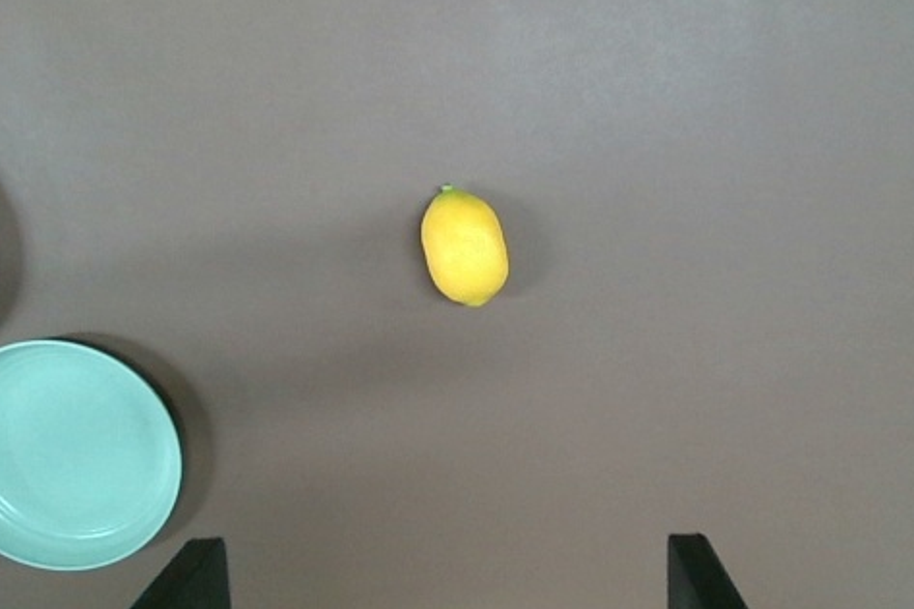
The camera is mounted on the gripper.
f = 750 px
Q: Along the approach axis only, how far from the fingertips to the lemon? Report lengths in m.
A: 0.387
Q: Identify whether the end effector should move up or down in the wrist image to point at the lemon.
A: up
